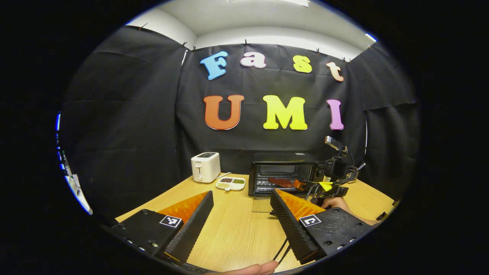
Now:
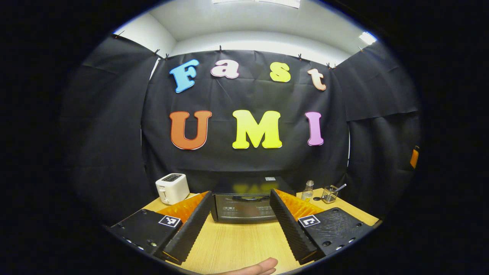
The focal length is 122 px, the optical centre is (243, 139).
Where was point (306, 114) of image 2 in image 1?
[327, 101]
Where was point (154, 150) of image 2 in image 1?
[187, 131]
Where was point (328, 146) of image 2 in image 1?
[348, 132]
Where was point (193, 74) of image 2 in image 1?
[224, 63]
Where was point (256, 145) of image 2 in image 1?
[284, 126]
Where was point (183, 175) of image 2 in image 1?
[216, 154]
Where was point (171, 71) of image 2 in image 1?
[201, 61]
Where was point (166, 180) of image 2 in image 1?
[201, 156]
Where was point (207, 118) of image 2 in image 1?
[240, 102]
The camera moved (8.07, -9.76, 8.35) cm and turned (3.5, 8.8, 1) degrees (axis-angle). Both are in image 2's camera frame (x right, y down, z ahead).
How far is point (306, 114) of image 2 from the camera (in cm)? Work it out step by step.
In image 1: (327, 101)
Lens distortion: too large to triangulate
Depth ~ 81.2 cm
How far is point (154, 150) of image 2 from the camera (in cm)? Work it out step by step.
In image 1: (187, 131)
Lens distortion: too large to triangulate
Depth ~ 69.4 cm
